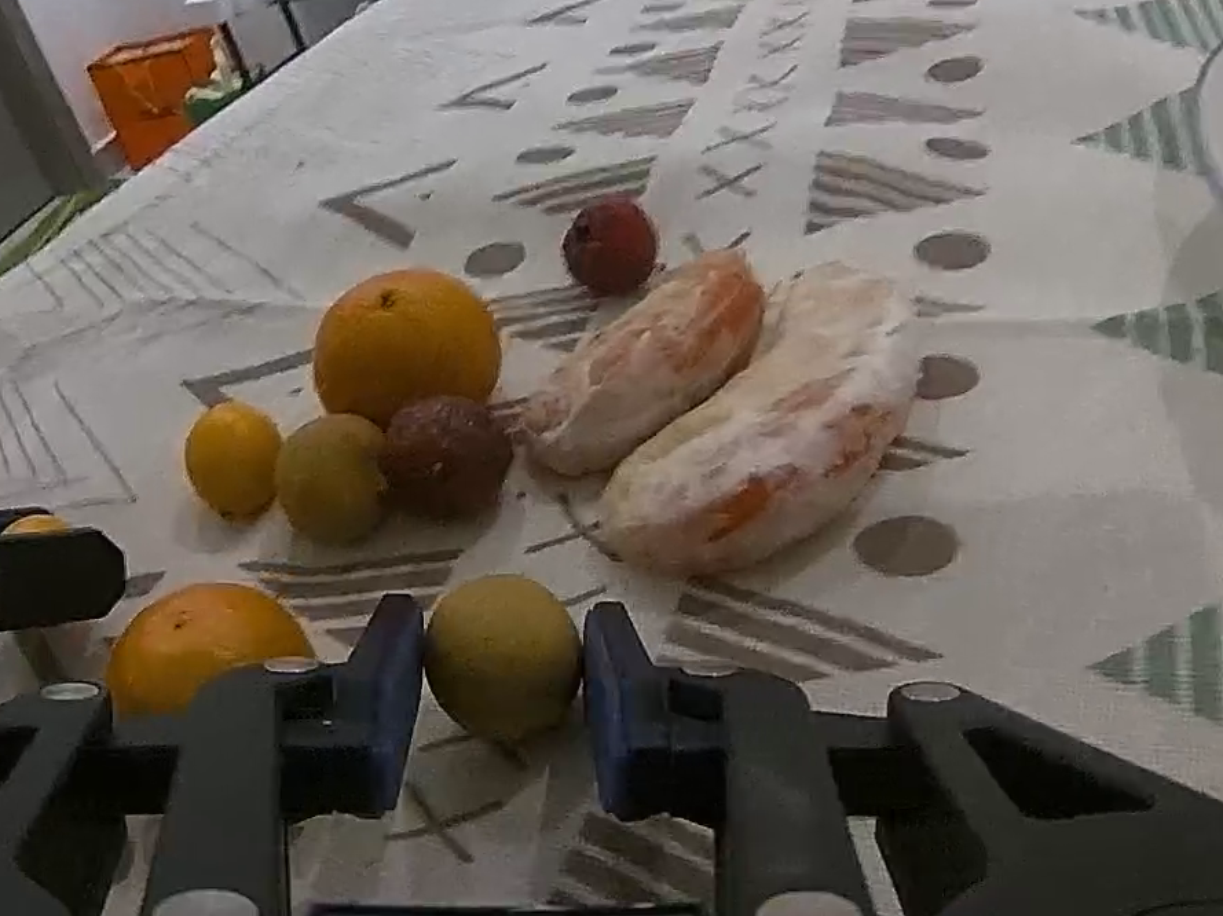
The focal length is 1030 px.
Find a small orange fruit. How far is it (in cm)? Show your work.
Location: (414, 333)
Edge pixels: (314, 367), (495, 323)
Apparent size = √((495 − 314)² + (367 − 323)²) = 186 px
True size ≈ 4.1 cm
Distance = focal length × true size / apparent size = 1030 × 4.1 / 186 = 22.7 cm
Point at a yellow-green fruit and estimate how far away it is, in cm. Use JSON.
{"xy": [498, 637], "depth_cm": 14.0}
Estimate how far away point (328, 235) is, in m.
0.324
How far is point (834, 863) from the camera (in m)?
0.062
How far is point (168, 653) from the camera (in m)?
0.144
